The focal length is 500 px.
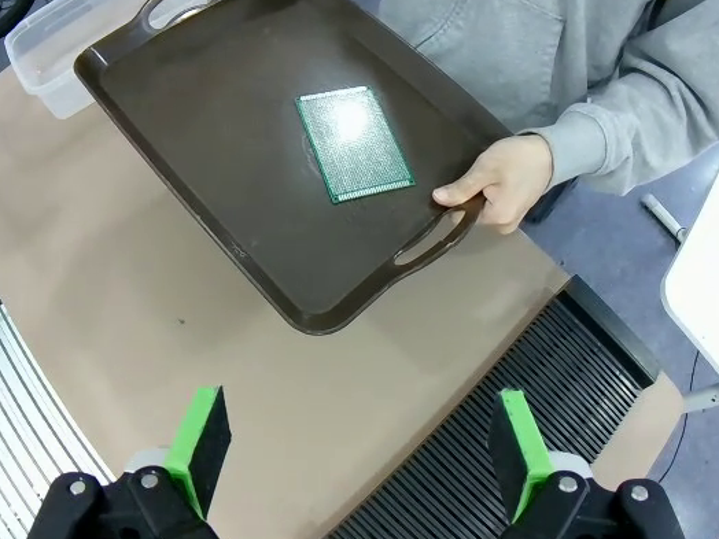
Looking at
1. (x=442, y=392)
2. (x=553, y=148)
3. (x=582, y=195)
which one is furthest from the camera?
(x=582, y=195)

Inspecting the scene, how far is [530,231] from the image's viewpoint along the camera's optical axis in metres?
1.664

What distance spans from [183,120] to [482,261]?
0.405 metres

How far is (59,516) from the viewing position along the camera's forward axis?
0.254 feet

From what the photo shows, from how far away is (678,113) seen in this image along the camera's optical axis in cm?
46.2

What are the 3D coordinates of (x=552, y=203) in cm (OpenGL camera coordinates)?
(66.3, 22.4, -160.0)

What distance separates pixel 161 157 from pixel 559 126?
39.0 centimetres

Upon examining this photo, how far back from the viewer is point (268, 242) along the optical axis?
418mm

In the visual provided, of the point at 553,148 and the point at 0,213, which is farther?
the point at 0,213

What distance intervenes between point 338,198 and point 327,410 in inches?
9.79

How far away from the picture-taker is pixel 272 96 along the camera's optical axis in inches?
18.72

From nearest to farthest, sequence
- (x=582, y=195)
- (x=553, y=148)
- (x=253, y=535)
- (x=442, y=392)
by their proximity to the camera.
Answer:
1. (x=553, y=148)
2. (x=253, y=535)
3. (x=442, y=392)
4. (x=582, y=195)

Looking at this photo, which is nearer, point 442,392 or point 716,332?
point 442,392

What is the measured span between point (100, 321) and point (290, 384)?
251 millimetres

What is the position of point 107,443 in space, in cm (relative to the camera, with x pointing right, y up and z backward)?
(-29.5, -20.6, -50.3)

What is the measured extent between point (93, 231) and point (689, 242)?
90.8cm

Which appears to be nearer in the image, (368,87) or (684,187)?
(368,87)

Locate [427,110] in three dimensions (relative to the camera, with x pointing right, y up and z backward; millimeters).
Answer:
(74, 173, -515)

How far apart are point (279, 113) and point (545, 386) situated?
1.430ft

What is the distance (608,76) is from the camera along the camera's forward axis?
53.6 cm

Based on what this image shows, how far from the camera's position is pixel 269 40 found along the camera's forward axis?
1.653 feet

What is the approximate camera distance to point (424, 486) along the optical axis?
1.667ft

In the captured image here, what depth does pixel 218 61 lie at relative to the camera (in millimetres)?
478
